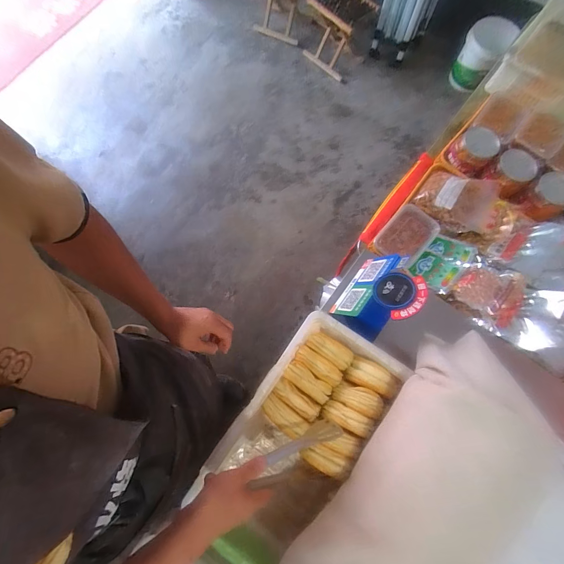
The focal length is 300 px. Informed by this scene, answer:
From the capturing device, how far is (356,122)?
1830mm

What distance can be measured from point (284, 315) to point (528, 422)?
1133mm

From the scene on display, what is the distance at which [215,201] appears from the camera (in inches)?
66.50

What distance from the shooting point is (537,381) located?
1056 millimetres

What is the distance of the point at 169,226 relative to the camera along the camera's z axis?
1.676 metres

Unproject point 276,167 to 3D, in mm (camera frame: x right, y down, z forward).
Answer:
(-33, -662, 1756)

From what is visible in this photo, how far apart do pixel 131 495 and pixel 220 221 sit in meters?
1.449

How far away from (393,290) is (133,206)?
1561 millimetres

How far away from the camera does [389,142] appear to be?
5.862 feet

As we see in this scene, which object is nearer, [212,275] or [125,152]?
[212,275]

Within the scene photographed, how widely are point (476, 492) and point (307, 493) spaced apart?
31.8cm

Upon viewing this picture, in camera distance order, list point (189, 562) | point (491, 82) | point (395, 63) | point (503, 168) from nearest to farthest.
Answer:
point (189, 562), point (503, 168), point (491, 82), point (395, 63)

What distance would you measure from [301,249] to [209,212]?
558mm

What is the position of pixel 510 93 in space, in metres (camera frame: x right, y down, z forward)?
(0.691, -0.570, 0.915)

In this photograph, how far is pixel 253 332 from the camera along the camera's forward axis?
1494 mm

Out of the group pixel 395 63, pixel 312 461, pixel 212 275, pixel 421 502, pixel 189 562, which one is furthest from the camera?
pixel 395 63

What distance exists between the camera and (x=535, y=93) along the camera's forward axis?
2.912 ft

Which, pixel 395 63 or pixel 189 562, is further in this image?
pixel 395 63

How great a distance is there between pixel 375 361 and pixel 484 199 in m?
0.572

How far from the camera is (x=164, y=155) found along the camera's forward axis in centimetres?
188.9

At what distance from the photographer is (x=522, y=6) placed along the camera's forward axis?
1503 mm

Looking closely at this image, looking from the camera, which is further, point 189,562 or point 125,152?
point 125,152

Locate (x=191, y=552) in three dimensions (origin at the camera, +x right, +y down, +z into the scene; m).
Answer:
(-0.098, 0.293, 0.328)
